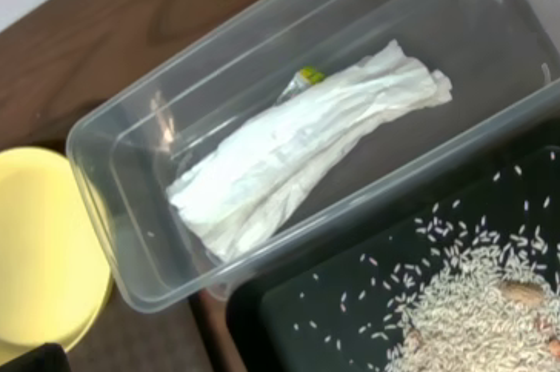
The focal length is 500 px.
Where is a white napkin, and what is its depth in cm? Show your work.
Location: (239, 194)
Endpoints: (192, 230), (414, 60)
Apparent span = sqrt((414 - 192)**2 + (230 - 60)**2) = 280 px
True span ~ 19.4 cm
Depth = focal length * true span / apparent span = 500 * 19.4 / 280 = 34.6 cm
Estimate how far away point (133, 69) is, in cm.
42.8
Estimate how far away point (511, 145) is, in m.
0.334
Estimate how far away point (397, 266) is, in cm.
35.5
